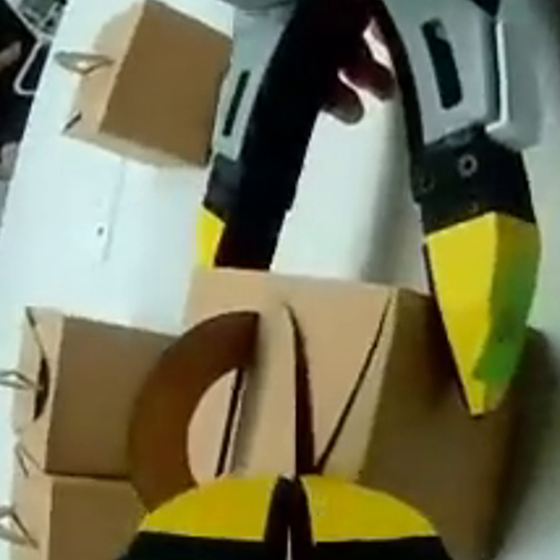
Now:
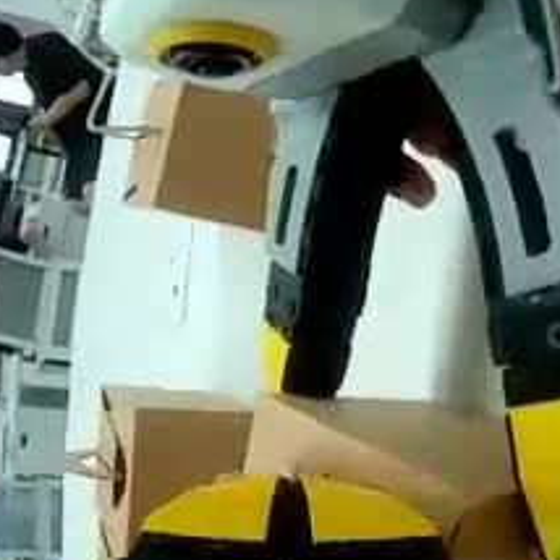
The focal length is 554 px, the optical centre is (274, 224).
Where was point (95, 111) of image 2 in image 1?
[23, 75]
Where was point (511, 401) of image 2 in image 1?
[428, 230]
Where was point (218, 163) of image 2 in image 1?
[161, 98]
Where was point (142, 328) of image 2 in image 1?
[62, 272]
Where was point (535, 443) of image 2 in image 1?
[446, 262]
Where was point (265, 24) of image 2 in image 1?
out of view
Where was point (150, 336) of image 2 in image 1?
[70, 278]
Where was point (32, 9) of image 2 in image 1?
out of view
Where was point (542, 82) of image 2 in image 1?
out of view
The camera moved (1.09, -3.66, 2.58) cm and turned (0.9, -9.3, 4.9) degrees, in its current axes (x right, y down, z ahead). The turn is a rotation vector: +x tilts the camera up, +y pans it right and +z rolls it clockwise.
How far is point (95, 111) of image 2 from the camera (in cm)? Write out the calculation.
Same point in image 1: (23, 75)
Lens distortion: too large to triangulate
Depth by eye ≈ 225.7 cm
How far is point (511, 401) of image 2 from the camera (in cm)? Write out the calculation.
Same point in image 1: (428, 230)
Lens distortion: too large to triangulate
Depth by eye ≈ 9.9 cm
